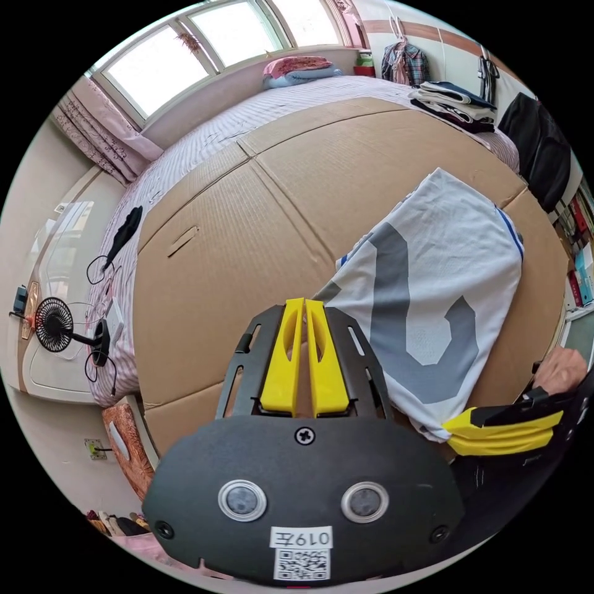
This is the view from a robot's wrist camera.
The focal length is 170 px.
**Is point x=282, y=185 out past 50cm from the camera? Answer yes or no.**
No

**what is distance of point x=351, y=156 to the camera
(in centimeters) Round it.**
Approximately 33cm

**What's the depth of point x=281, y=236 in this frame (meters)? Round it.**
Approximately 0.30m

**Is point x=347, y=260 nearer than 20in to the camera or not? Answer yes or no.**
Yes

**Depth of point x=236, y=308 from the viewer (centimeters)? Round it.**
Approximately 29cm

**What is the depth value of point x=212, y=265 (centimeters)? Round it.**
Approximately 34cm

